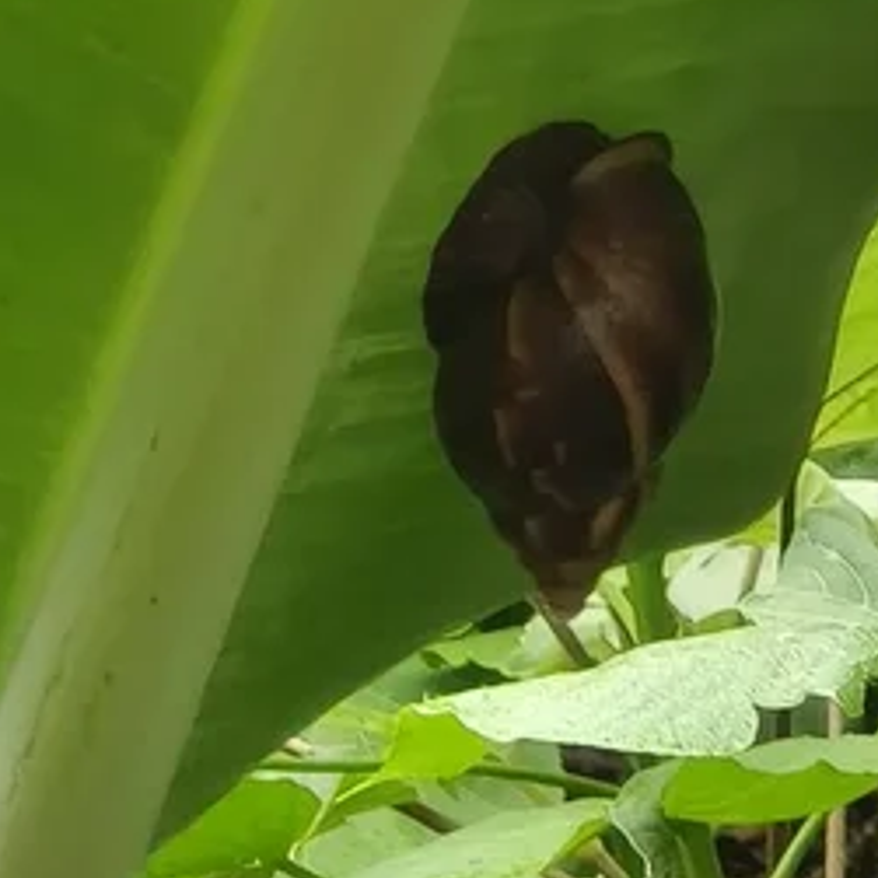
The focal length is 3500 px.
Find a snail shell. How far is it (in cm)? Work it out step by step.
Location: (568, 341)
Edges: (550, 603), (585, 124)
Size in the image = √((585 - 550)² + (603 - 124)²) = 480 px
Physical size ≈ 7.2 cm
Distance from the camera = focal length · physical size / size in the image = 3500 · 7.2 / 480 = 52.5 cm
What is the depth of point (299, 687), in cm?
55.0
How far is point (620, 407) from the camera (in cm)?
52.9
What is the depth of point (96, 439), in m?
0.49
